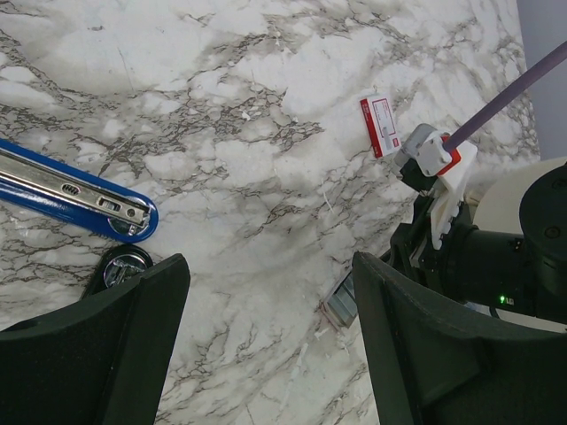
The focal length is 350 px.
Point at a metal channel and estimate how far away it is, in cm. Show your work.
Pixel: (19, 170)
Opposite edges: (67, 201), (75, 179)
Size in the image = √((75 − 67)² + (201 − 179)²) = 23 px
Physical size ≈ 1.4 cm
Distance = focal length × physical size / size in the image = 350 × 1.4 / 23 = 21.3 cm
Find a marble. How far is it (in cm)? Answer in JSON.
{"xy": [215, 106], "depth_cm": 29.6}
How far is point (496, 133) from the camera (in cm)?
58.1
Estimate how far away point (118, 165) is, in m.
0.25
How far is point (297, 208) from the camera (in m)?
0.34
